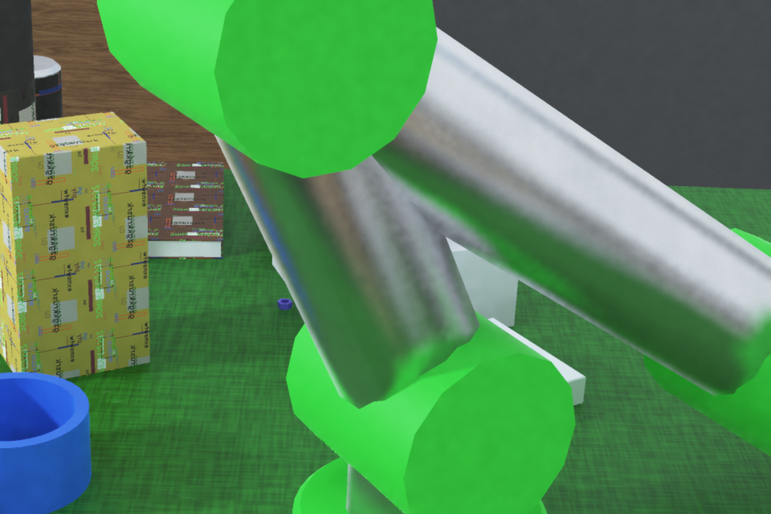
(1) Compute the depth of the box near [73, 246] in camera coordinates. Give it in m.
Solution: 1.02
(2) Compute the depth of point [464, 271] in camera coordinates. Give it in m.
Solution: 1.12
(3) Compute the depth of point [129, 77] in camera coordinates. Give it in m.
Solution: 2.46
(4) Compute the depth of point [401, 422] in camera coordinates. Give it in m.
Solution: 0.77
(5) Compute the depth of point [25, 99] in camera coordinates. Give it in m.
Solution: 1.14
(6) Compute the depth of point [344, 406] in camera coordinates. Give it in m.
Solution: 0.81
